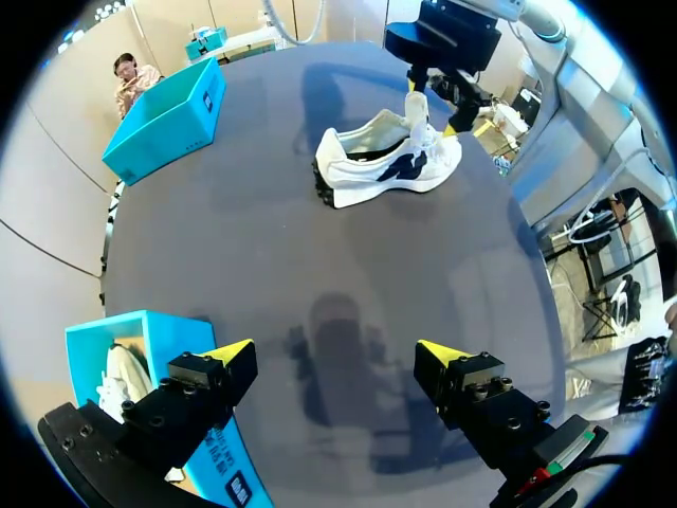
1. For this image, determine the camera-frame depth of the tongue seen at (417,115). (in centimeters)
Approximately 25.9 cm.
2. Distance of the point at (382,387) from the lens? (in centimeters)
Approximately 27.0 cm.
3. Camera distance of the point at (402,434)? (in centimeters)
Approximately 24.4 cm.
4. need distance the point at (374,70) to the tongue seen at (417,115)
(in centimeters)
Approximately 51.0 cm.
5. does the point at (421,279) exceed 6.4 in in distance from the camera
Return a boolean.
True
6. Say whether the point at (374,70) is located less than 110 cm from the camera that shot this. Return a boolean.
True
